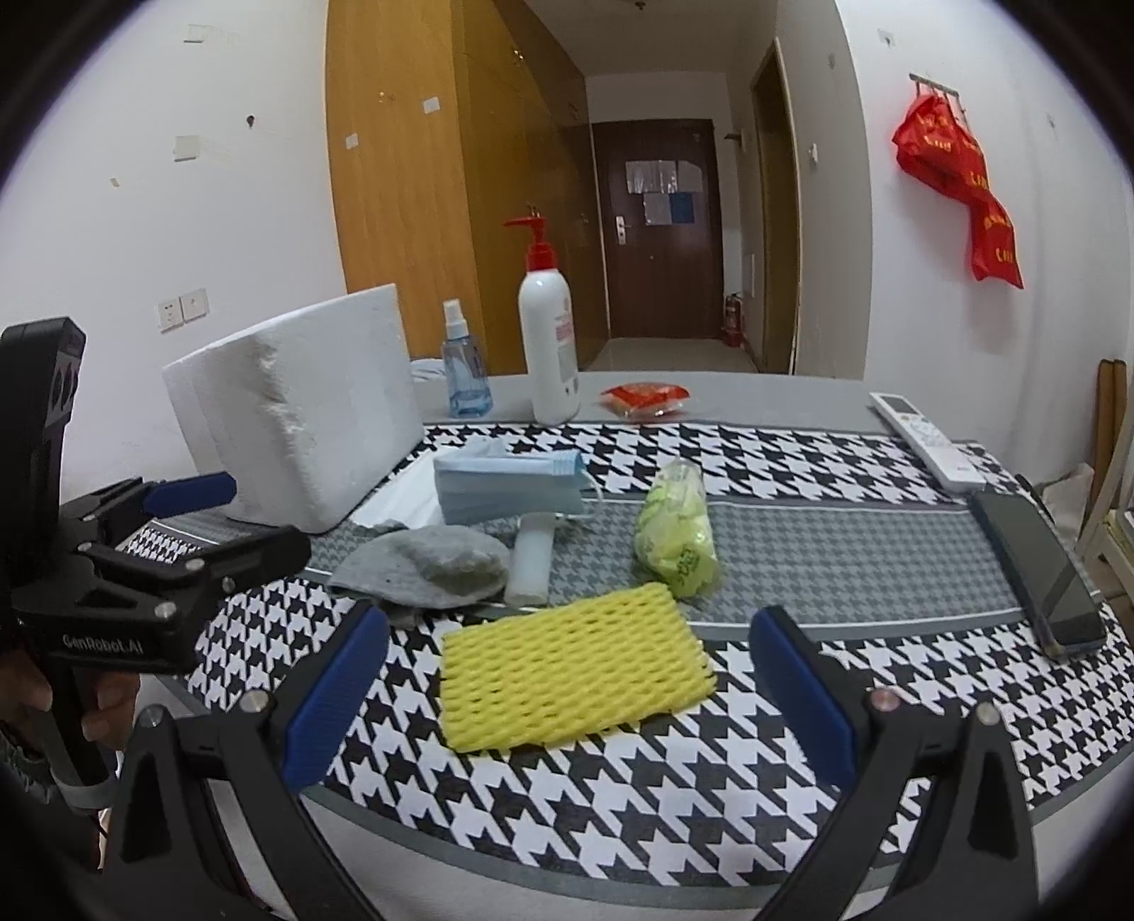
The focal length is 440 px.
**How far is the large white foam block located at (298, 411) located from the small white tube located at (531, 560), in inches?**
7 in

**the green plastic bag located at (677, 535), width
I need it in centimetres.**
4 cm

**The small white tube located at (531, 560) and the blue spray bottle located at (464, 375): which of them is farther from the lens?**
the blue spray bottle

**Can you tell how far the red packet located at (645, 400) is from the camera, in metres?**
0.39 m

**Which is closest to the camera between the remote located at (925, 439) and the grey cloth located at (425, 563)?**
the grey cloth

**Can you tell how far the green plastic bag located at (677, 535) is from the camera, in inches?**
8 in

